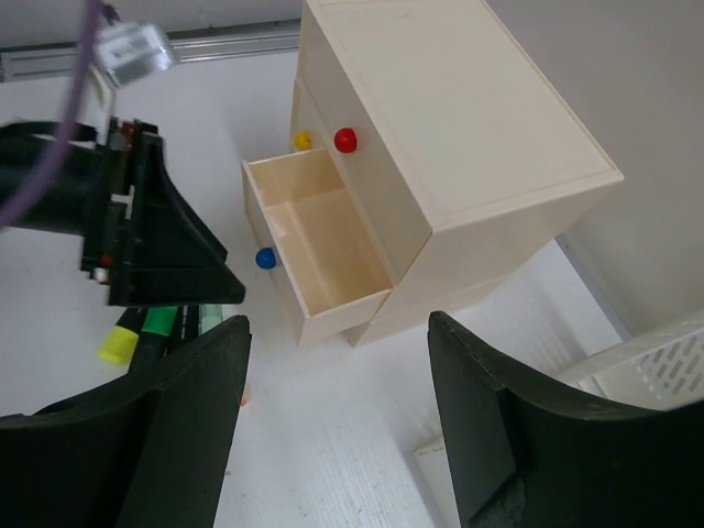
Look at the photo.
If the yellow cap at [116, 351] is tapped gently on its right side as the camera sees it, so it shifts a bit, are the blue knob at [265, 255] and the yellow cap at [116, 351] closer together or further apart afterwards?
Further apart
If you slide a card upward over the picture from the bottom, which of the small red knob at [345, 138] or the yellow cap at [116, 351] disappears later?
The small red knob
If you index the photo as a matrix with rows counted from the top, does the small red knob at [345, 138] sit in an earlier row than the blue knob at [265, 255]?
Yes
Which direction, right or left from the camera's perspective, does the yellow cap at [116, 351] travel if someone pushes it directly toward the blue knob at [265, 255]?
Right
